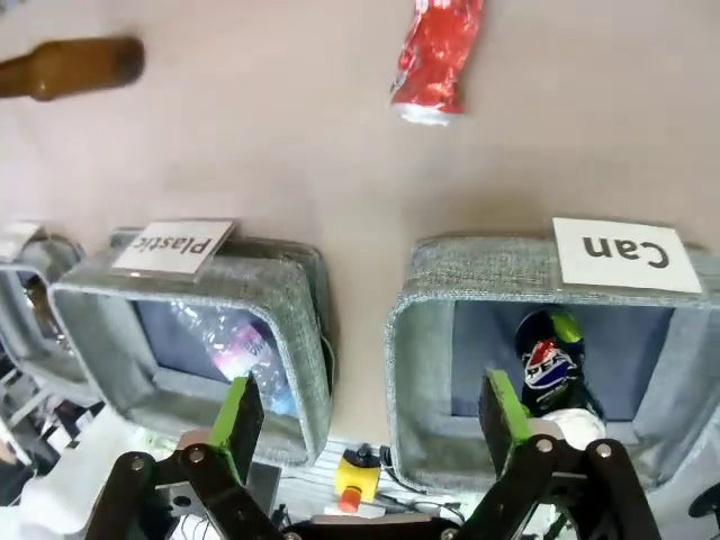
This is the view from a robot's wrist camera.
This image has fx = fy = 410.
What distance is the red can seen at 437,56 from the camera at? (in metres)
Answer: 0.227
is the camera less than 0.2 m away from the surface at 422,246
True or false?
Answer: false
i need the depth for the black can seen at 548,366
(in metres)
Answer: 0.268
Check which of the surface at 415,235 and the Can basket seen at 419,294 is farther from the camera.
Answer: surface at 415,235
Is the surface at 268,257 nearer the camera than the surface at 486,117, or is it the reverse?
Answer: surface at 486,117
